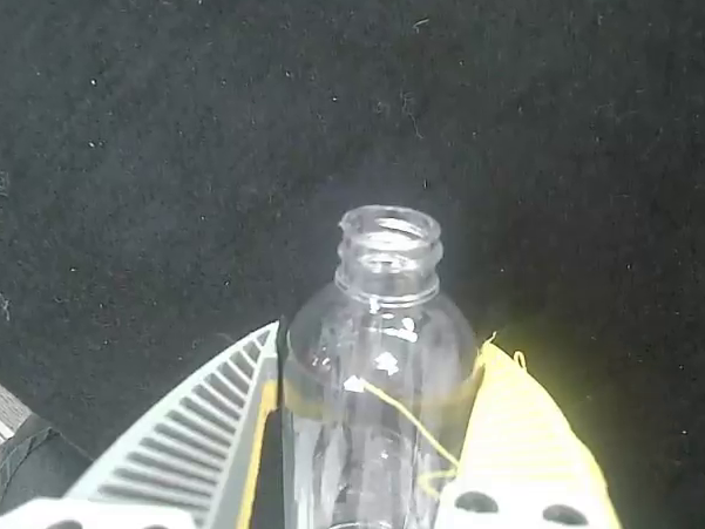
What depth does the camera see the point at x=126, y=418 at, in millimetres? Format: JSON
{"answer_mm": 227}

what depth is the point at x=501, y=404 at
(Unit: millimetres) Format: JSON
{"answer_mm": 105}

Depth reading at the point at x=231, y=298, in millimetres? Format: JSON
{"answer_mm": 211}

